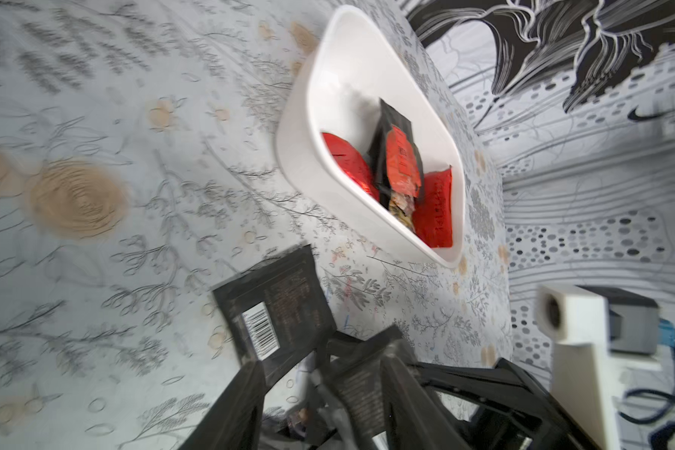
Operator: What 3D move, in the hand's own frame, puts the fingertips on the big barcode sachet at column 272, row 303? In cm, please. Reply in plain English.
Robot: It's 3.5 centimeters to the left, 4.9 centimeters down and 8.6 centimeters forward.
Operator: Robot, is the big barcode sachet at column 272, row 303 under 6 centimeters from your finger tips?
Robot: No
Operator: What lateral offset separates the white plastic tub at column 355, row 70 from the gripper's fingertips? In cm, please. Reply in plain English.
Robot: About 4.0 centimeters to the right.
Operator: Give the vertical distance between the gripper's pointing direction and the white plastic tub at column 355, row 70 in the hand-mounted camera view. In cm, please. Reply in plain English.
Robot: A correction of 10.3 centimeters up.
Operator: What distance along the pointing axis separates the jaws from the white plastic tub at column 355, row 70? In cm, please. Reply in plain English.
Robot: Something like 24.6 centimeters.
